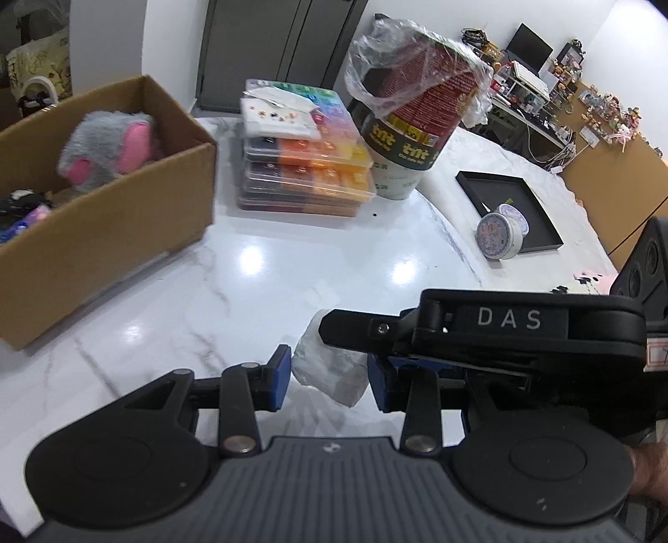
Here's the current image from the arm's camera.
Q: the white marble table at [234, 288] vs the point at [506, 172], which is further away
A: point at [506, 172]
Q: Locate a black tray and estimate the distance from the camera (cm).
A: [538, 214], 105.4 cm
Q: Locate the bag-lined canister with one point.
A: [413, 113]
